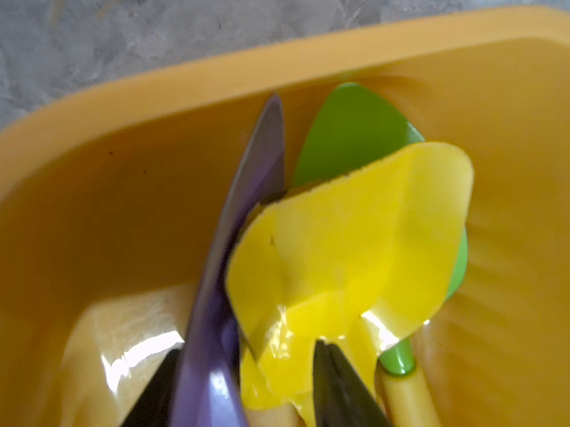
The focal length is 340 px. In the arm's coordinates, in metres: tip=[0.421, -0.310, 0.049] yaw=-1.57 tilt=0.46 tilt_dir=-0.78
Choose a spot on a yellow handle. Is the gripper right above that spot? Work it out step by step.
Yellow handle: at (415, 421)
Spot straight below the gripper: (252, 358)
Offset right in the image ~ 0.067 m
Offset up in the image ~ -0.045 m
Image right, in the arm's axes = (cos(yaw), sin(yaw)) = (cos(-1.57), sin(-1.57)) = (0.001, -1.000)
Image up, in the arm's axes = (-sin(yaw), cos(yaw)) = (1.000, 0.001)
Move = offset right * image right + offset up * image up = 0.067 * (0.001, -1.000) + (-0.045) * (1.000, 0.001) = (-0.045, -0.067) m
Goal = tip + move = (0.421, -0.310) + (-0.045, -0.067) = (0.376, -0.377) m
Length of the move = sqrt((-0.045)**2 + (-0.067)**2) = 0.081 m
Lined up (within 0.02 m)? 0.081 >= 0.02, so no
